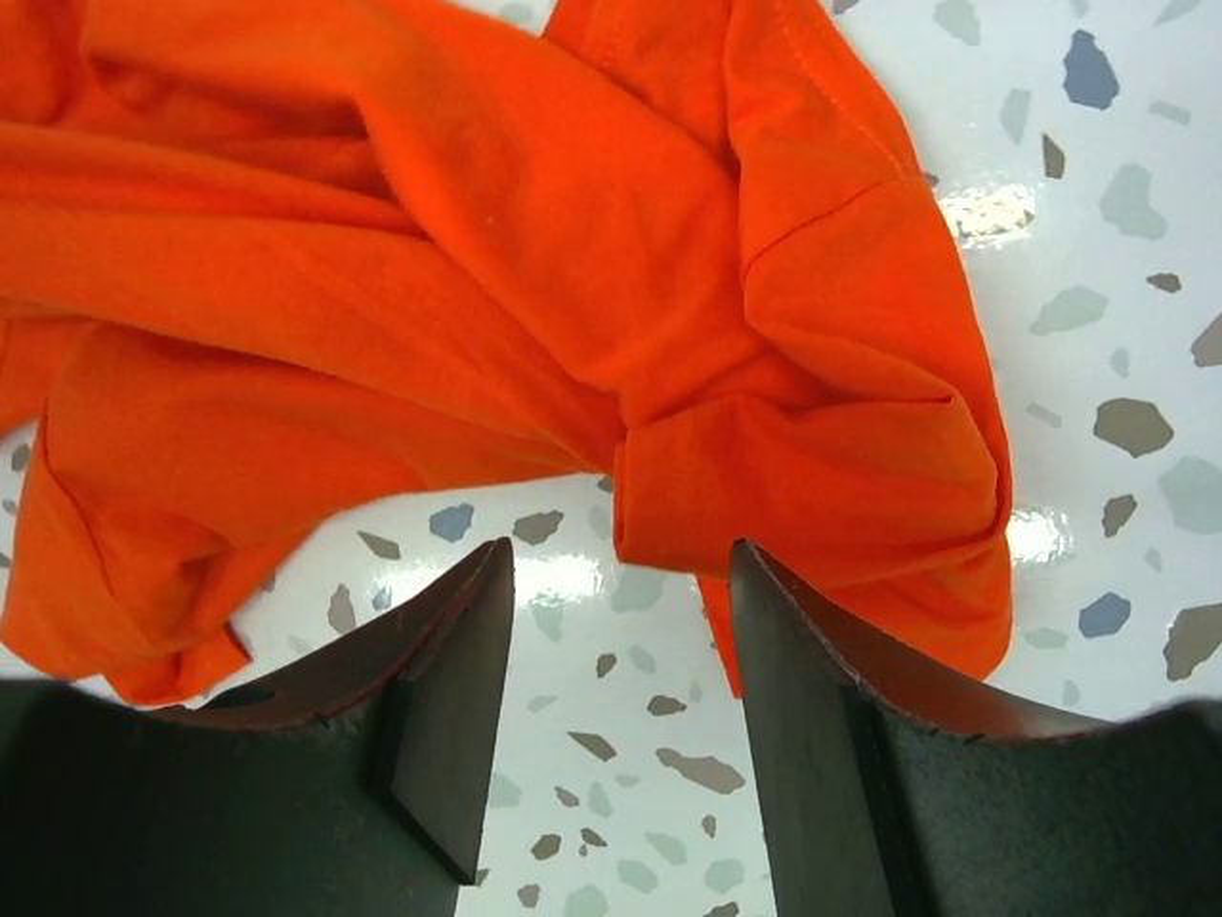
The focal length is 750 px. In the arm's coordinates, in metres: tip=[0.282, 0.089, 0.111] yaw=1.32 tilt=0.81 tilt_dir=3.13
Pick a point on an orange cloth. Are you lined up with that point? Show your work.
Orange cloth: pixel (340, 253)
Spot straight below the gripper: (674, 514)
Error right in the image ≈ -0.090 m
Error up in the image ≈ 0.072 m
Image right, in the arm's axes = (cos(yaw), sin(yaw)) = (cos(1.32), sin(1.32)) = (0.248, 0.969)
Image up, in the arm's axes = (-sin(yaw), cos(yaw)) = (-0.969, 0.248)
Move = error right * image right + error up * image up = -0.090 * (0.248, 0.969) + 0.072 * (-0.969, 0.248) = (-0.092, -0.069) m
Target = tip + move = (0.282, 0.089) + (-0.092, -0.069) = (0.190, 0.020) m
Length of the move = sqrt((-0.092)^2 + (-0.069)^2) = 0.115 m
Lined up (within 0.02 m)? 0.115 >= 0.02, so no
